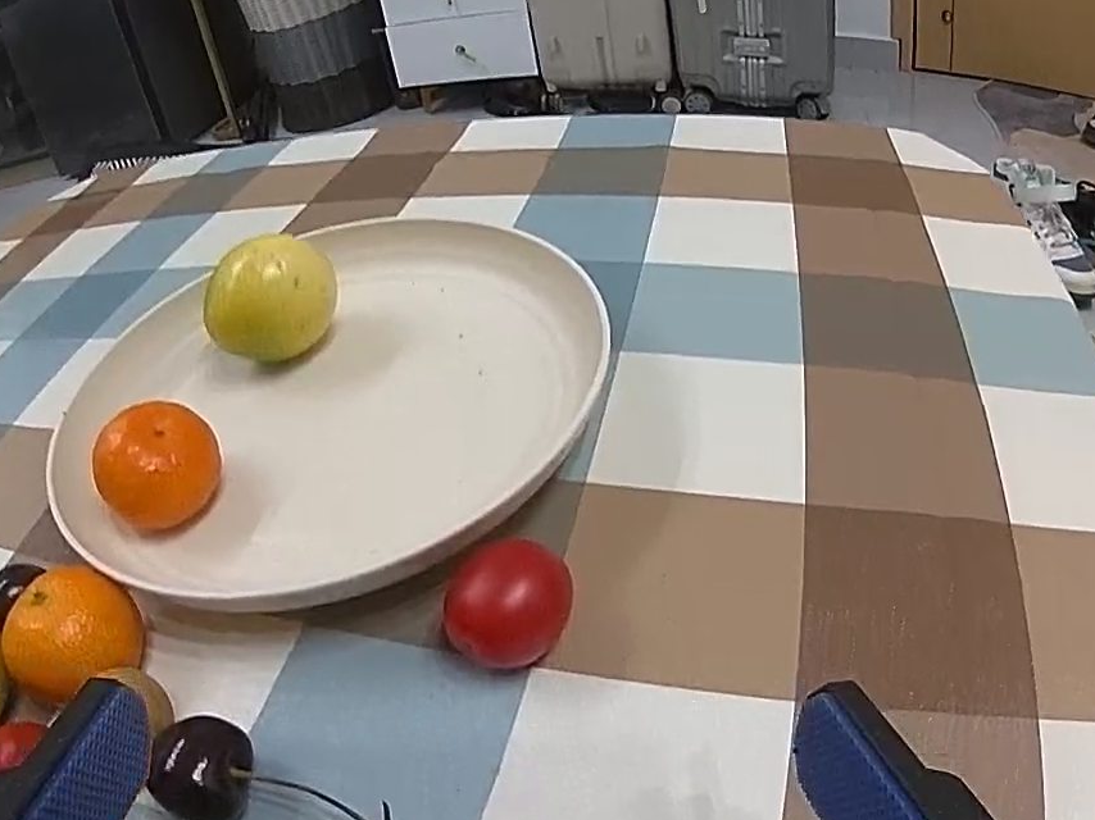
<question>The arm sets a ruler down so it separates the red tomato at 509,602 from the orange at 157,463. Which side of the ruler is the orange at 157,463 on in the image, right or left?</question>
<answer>Left</answer>
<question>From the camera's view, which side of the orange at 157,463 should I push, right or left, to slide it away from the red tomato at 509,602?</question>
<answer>Right</answer>
